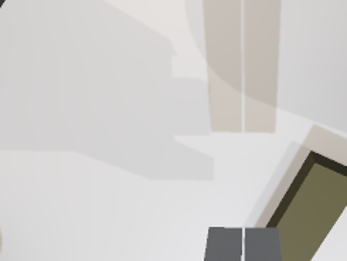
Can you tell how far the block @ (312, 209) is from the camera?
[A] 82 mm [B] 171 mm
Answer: [B] 171 mm
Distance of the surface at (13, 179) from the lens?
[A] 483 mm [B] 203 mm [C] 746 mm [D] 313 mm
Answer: [B] 203 mm
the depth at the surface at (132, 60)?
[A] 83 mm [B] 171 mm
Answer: [B] 171 mm
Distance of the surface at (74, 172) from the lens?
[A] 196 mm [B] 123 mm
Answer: [A] 196 mm
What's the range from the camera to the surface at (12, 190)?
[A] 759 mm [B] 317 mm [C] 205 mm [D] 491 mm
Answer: [C] 205 mm
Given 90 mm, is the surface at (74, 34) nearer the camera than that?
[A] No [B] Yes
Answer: [A] No
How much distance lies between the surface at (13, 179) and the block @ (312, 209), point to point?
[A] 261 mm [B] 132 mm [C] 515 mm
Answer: [B] 132 mm
